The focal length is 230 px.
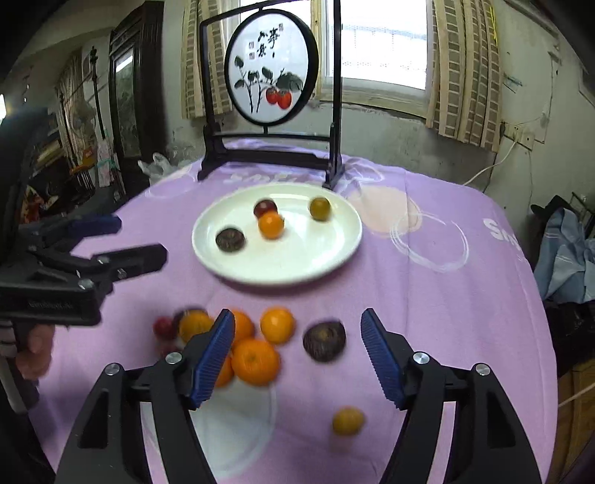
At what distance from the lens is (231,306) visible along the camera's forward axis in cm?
26.6

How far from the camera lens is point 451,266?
292mm

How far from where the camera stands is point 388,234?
0.355m

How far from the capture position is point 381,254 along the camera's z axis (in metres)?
0.326

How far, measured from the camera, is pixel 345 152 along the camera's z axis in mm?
1055

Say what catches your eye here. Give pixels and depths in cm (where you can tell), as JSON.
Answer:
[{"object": "small yellow tomato", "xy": [348, 421], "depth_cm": 15.0}, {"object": "white plate", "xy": [327, 256]}]

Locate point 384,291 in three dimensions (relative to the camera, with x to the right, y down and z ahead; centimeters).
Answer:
(10.9, 4.8, 27.6)

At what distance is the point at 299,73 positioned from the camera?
339mm

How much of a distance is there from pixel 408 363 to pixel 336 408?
14.8cm

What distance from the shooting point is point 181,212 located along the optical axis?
0.427 meters

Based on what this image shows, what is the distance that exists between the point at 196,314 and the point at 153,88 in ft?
5.491

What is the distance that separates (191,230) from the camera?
38.2 centimetres

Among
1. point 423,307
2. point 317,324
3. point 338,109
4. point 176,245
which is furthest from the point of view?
point 338,109

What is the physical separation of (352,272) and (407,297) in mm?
81

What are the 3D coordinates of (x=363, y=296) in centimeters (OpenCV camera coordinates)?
(8.1, 5.3, 27.4)

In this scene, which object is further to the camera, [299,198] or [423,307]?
[299,198]

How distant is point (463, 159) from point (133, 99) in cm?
199.0

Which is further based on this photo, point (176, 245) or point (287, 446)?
point (176, 245)
